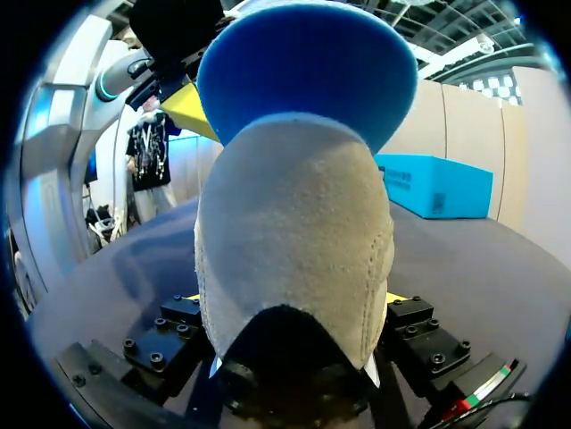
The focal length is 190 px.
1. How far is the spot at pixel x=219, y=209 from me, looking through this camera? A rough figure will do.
Around 54 millimeters.
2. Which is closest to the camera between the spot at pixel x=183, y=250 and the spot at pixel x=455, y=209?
The spot at pixel x=183, y=250.
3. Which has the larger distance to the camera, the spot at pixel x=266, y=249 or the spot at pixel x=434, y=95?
The spot at pixel x=434, y=95.
